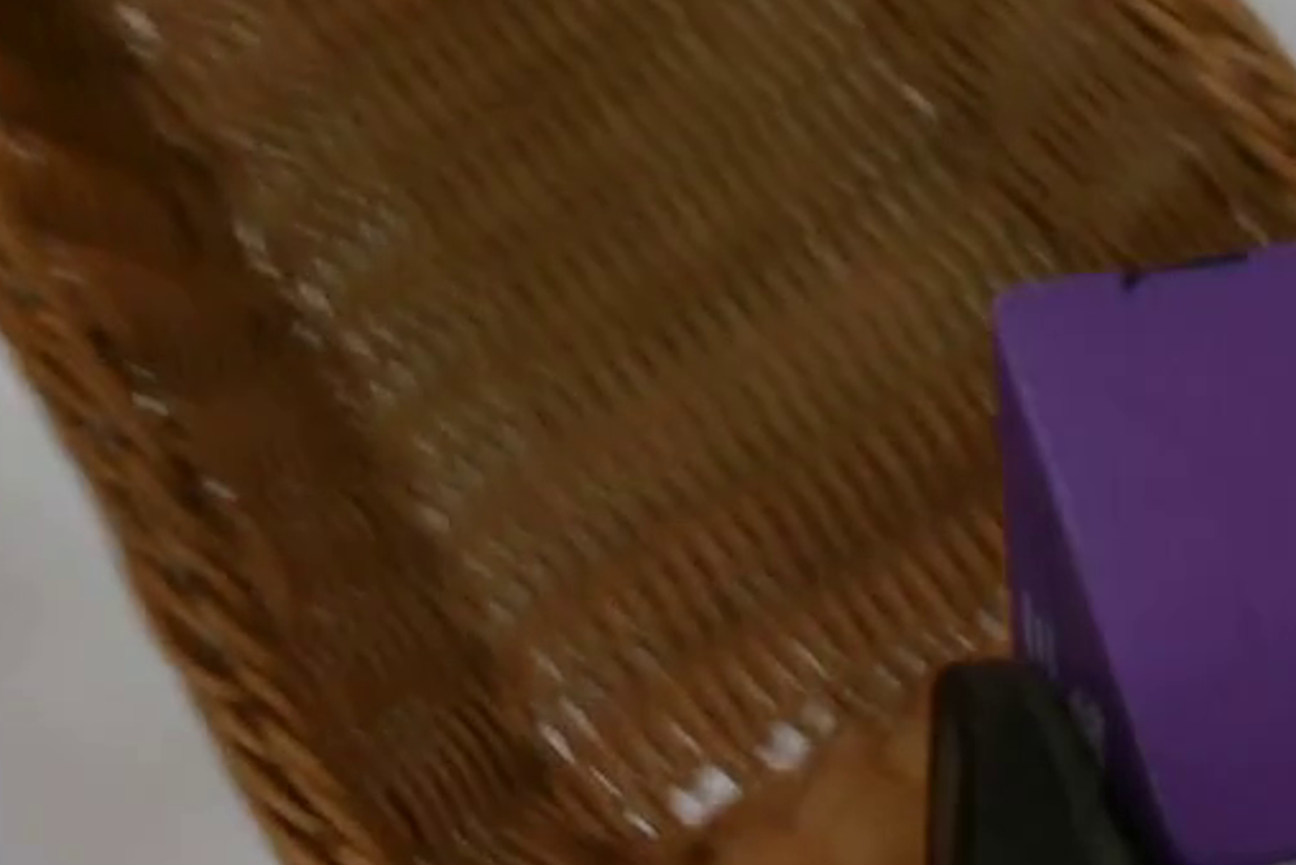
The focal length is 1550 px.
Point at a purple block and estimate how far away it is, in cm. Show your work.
Location: (1236, 447)
Endpoints: (1202, 266), (1290, 857)
Apparent span = √((1290 - 1202)² + (857 - 266)²) = 598 px
Real span ≈ 4.3 cm
Distance from the camera = focal length · real span / apparent span = 1550 · 4.3 / 598 = 11.1 cm
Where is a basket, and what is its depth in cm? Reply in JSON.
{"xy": [488, 146], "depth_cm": 36.9}
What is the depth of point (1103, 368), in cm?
11.2
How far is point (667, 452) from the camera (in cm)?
35.2
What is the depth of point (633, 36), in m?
0.371
